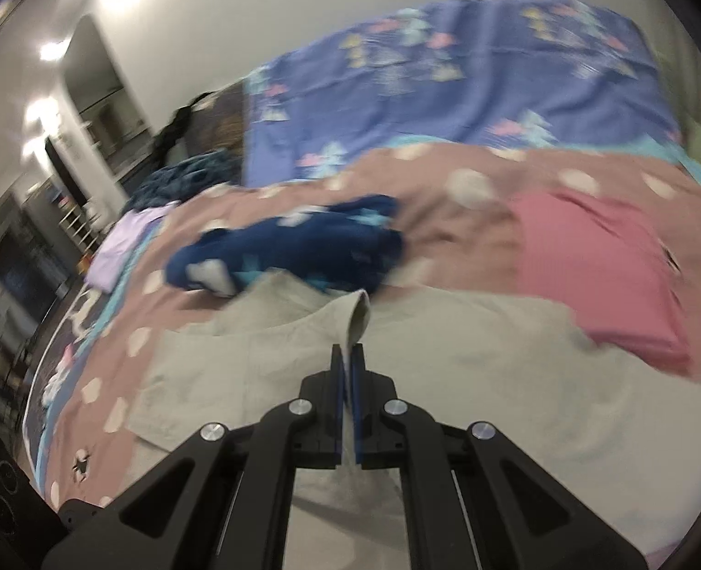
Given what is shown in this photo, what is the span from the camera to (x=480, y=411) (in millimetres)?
175

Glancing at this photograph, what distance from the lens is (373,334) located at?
26.2cm

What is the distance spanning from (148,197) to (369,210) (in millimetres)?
992

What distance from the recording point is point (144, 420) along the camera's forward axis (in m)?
0.26

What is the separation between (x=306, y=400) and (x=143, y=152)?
3.98m

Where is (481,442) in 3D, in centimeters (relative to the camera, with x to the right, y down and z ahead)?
(3.7, 4.4, 6.4)

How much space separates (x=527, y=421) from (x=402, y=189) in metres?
0.39

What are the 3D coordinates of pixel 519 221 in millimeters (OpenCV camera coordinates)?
(241, -88, 344)

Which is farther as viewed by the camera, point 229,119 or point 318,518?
point 229,119

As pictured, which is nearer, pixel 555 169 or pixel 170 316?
pixel 555 169

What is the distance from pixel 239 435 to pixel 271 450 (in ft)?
0.05

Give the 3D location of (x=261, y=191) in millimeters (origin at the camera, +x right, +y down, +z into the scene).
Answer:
(-236, -249, 697)

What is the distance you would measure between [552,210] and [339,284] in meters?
0.31

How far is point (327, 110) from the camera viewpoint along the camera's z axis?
0.77 m

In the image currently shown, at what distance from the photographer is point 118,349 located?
1.434ft

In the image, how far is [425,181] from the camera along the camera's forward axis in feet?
1.41

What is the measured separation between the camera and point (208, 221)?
644 millimetres

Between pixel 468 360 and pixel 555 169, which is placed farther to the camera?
pixel 555 169

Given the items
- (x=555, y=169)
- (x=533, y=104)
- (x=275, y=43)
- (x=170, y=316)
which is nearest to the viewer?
(x=555, y=169)

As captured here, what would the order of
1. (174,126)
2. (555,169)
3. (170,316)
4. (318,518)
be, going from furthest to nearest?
(174,126) → (170,316) → (555,169) → (318,518)

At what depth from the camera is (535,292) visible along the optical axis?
0.708 ft

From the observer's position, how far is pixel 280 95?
806 millimetres

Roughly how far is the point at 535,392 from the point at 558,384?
0.02 metres
